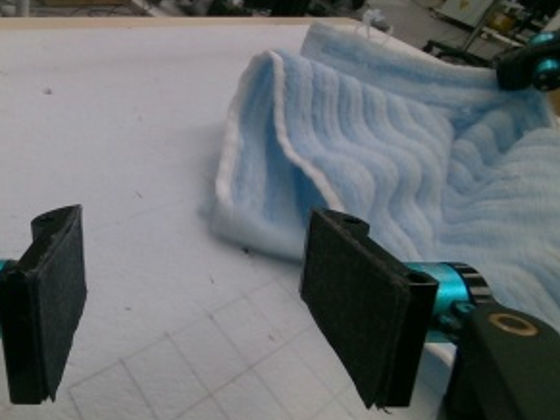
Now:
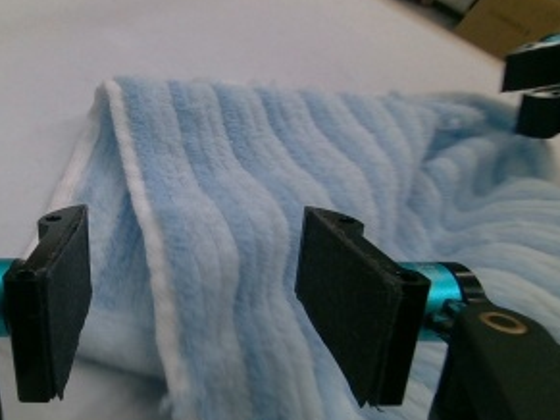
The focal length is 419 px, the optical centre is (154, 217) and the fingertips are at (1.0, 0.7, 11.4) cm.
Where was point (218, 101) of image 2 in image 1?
[338, 86]
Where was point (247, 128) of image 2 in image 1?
[350, 112]
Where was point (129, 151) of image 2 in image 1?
[281, 113]
